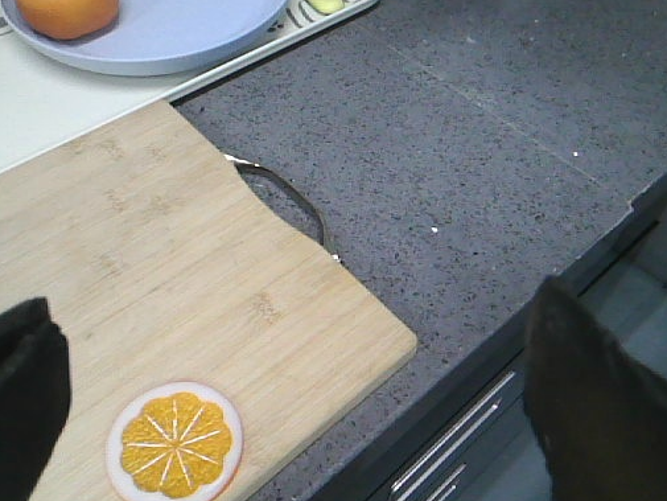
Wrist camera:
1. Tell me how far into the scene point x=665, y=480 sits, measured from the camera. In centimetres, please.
approximately 7.4cm
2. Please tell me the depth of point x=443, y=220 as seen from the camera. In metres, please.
approximately 0.392m
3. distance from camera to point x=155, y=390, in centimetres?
approximately 30.0cm
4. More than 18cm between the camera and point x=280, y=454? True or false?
true
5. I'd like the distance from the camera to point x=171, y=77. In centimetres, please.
approximately 45.7cm
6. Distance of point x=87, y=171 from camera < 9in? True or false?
false
